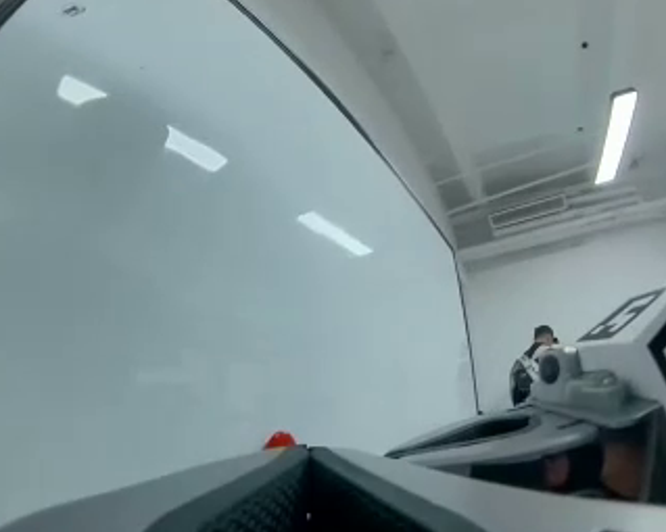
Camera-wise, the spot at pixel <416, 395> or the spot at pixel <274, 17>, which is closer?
The spot at pixel <416, 395>
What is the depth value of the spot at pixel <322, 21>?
1.77 metres
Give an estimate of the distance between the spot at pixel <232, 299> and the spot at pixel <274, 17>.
1.52 metres
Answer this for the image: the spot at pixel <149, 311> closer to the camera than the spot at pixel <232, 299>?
Yes
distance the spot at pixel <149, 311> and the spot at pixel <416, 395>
0.48 metres
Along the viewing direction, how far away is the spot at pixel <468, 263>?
4.06 metres
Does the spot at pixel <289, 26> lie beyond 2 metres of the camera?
No
